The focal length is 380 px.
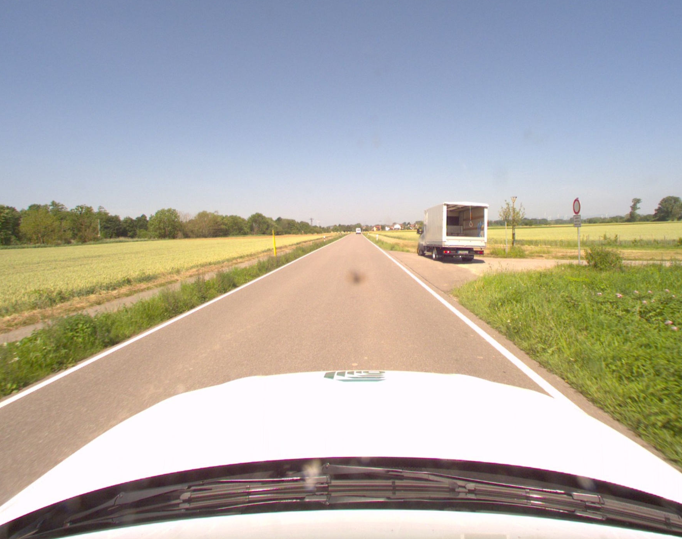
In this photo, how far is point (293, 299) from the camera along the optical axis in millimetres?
8703

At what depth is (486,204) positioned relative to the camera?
56.9 feet

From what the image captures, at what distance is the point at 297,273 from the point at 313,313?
24.0ft

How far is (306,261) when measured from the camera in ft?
64.5

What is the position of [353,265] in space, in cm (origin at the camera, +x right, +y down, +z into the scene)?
(56, -21, 1619)

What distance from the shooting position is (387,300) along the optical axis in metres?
8.14

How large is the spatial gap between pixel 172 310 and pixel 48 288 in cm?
843

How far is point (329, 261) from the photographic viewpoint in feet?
62.7

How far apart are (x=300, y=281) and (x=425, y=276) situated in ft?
13.2

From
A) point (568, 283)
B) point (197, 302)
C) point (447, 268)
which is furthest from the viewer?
point (447, 268)

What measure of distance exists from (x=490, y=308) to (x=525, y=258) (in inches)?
617

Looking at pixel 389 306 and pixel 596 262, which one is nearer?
pixel 389 306

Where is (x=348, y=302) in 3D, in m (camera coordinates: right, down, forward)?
(0.17, 0.66, 7.92)

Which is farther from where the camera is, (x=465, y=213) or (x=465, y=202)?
(x=465, y=213)

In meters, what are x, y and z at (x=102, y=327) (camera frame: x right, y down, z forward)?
(-3.63, 0.85, 5.93)

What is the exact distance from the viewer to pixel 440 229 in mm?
17910

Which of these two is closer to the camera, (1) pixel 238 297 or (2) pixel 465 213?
(1) pixel 238 297

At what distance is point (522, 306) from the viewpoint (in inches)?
231

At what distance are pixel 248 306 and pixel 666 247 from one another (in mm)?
34579

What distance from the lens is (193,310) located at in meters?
8.20

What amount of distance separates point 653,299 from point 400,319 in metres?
4.45

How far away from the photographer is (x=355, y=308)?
24.2 feet

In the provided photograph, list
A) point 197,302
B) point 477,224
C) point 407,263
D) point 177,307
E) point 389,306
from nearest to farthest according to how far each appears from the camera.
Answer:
1. point 389,306
2. point 177,307
3. point 197,302
4. point 407,263
5. point 477,224
